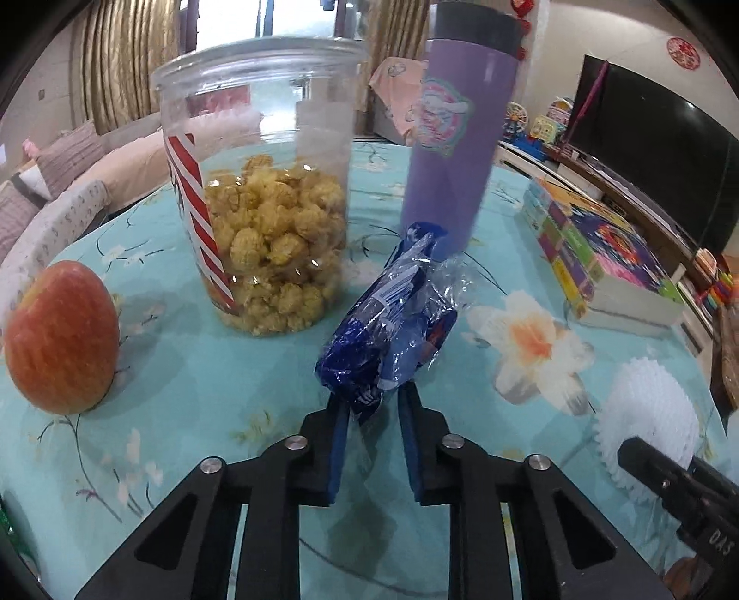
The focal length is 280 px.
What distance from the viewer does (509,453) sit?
0.333 feet

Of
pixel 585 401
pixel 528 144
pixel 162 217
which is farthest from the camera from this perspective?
pixel 528 144

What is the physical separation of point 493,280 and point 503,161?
5.904 ft

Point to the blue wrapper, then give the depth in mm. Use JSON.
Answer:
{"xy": [393, 319], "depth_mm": 104}

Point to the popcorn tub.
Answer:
[258,184]

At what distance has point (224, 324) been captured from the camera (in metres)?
0.129

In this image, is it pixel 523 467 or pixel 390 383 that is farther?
pixel 390 383

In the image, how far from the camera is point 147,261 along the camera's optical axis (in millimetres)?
158

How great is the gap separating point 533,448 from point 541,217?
21.2cm

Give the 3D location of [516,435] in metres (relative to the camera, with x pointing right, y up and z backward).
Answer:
(0.063, -0.053, -0.107)

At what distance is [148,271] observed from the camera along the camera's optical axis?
15.1 centimetres

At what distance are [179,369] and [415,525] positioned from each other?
0.397 ft

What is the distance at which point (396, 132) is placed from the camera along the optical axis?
166.9 cm

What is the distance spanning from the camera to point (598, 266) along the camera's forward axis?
0.139m

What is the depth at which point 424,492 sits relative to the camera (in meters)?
0.062

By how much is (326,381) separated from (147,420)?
8.8 centimetres

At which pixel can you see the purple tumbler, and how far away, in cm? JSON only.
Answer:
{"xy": [457, 152], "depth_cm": 11.8}

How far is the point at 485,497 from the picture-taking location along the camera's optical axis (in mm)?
53

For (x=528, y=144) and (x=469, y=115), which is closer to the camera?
(x=469, y=115)

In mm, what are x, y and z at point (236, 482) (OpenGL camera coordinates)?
(-37, -45, -61)
